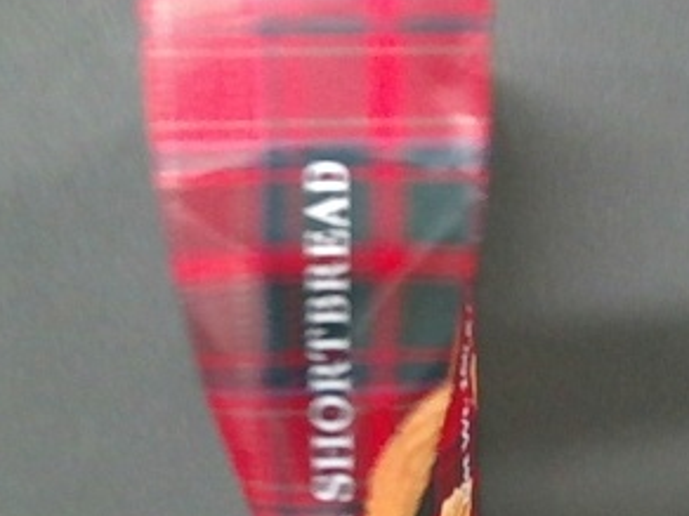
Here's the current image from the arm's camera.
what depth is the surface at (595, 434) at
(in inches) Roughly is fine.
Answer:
Somewhere near 8in.
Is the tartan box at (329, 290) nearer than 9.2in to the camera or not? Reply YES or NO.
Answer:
YES
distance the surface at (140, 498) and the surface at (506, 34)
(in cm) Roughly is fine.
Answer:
Looks like 14cm.
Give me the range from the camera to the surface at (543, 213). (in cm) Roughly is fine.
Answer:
The depth is 20cm.
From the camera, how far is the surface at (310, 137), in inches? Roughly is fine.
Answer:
About 4in.
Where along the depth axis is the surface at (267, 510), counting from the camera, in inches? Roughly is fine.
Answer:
Roughly 4in from the viewpoint.
